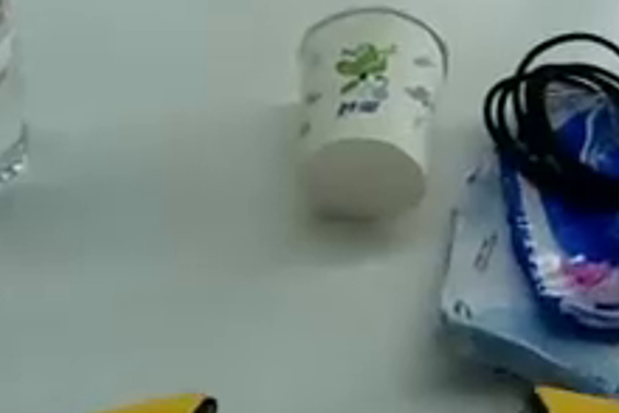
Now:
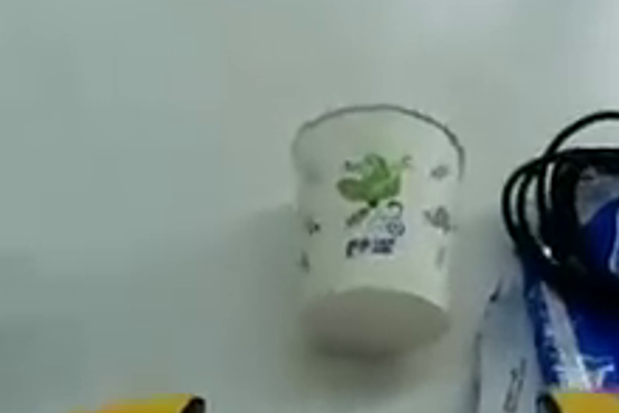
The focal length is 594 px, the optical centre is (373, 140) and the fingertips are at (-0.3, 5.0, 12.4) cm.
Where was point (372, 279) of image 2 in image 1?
[359, 132]
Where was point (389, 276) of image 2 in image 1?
[373, 130]
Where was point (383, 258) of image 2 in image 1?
[368, 116]
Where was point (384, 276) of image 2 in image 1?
[368, 130]
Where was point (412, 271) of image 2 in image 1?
[392, 127]
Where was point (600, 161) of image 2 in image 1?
[574, 77]
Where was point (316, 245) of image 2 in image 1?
[314, 112]
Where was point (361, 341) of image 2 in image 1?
[351, 204]
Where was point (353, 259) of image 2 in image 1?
[343, 118]
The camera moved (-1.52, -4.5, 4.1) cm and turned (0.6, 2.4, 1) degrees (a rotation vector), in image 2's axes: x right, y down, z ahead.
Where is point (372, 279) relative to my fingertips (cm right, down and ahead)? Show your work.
In image 1: (359, 132)
Lens distortion: small
Corrected for the turn = (359, 132) rotated by (-0.6, -2.4, -1) degrees = (334, 139)
Disparity in y = 139 - 279 = -140 px
Pixels from centre = 139 - 140 = -1 px
Depth = (focal length × move down - pixels from centre × move ahead) / disparity = (594 × (-4.5) - (-1) × 4.1) / (-140) = (-2673 - (-4.1)) / (-140) = -2668.9 / (-140) = 19.1 cm
Right of the camera = (x - centre x) × depth / focal length = (372 - 373) × 19.1 / 594 = 0.0 cm
Down from the camera = (y - centre y) × depth / focal length = (279 - 140) × 19.1 / 594 = 4.5 cm
From the fingertips = (right, down, depth) - fingertips = (0.0, 4.5, 19.1) - (-0.3, 5.0, 12.4) = (0.3, -0.5, 6.7) cm
Would the fingertips close on that exact spot? no
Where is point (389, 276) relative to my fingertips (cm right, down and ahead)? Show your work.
In image 1: (373, 130)
Lens distortion: small
Corrected for the turn = (373, 130) rotated by (-0.6, -2.4, -1) degrees = (348, 136)
Disparity in y = 136 - 276 = -140 px
Pixels from centre = 136 - 140 = -4 px
Depth = (focal length × move down - pixels from centre × move ahead) / disparity = (594 × (-4.5) - (-4) × 4.1) / (-140) = (-2673 - (-16.4)) / (-140) = -2656.6 / (-140) = 19.0 cm
Right of the camera = (x - centre x) × depth / focal length = (389 - 373) × 19.0 / 594 = 0.5 cm
Down from the camera = (y - centre y) × depth / focal length = (276 - 140) × 19.0 / 594 = 4.4 cm
From the fingertips = (right, down, depth) - fingertips = (0.5, 4.4, 19.0) - (-0.3, 5.0, 12.4) = (0.8, -0.6, 6.6) cm
Would the fingertips close on that exact spot? no
